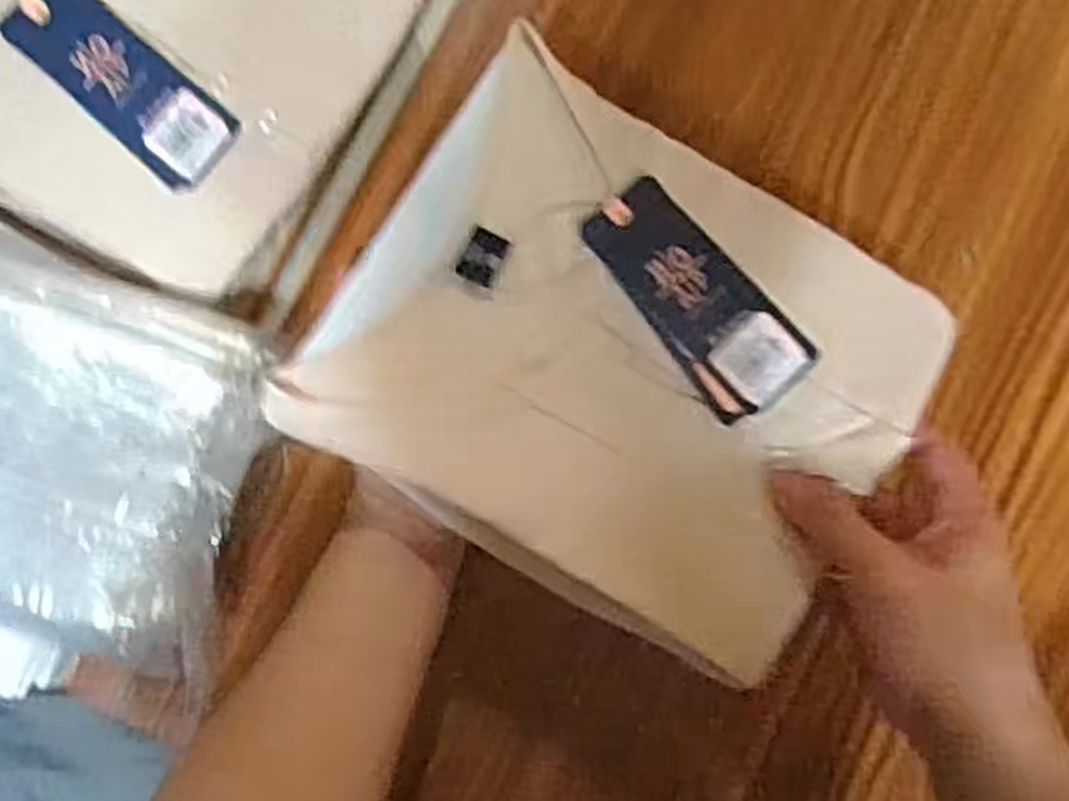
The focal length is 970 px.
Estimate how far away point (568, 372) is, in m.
0.438
